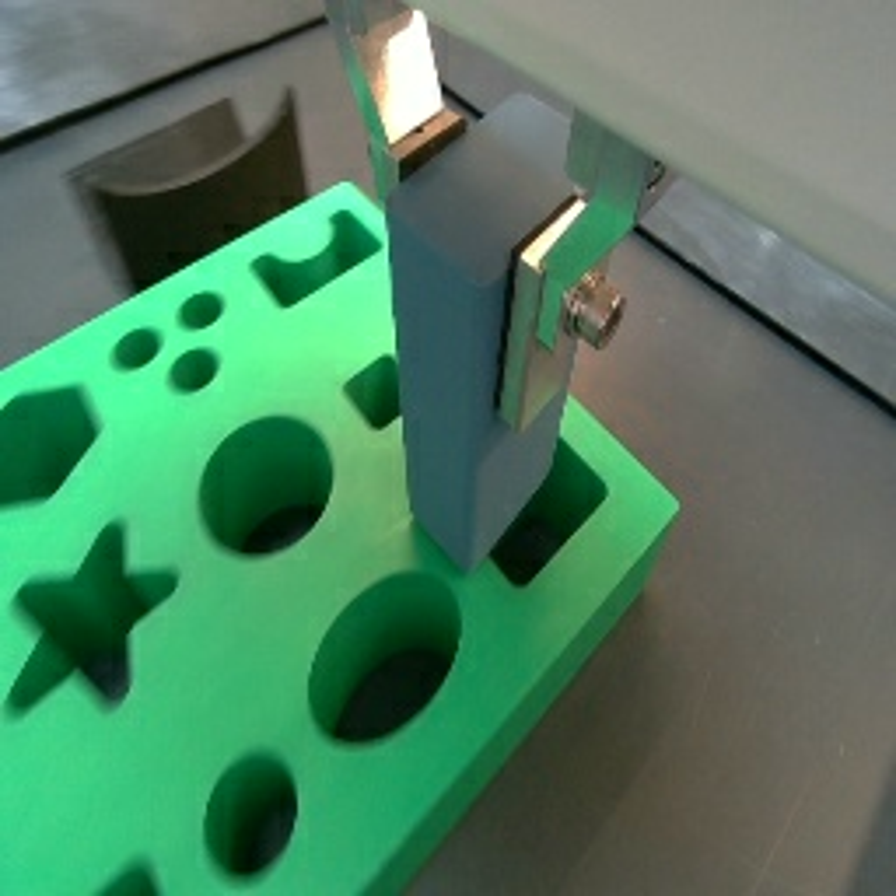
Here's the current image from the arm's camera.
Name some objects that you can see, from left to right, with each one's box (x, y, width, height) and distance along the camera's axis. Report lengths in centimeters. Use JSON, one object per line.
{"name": "green shape sorter board", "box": [0, 186, 676, 710], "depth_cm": 18.1}
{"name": "dark gray curved block", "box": [70, 94, 238, 196], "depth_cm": 29.7}

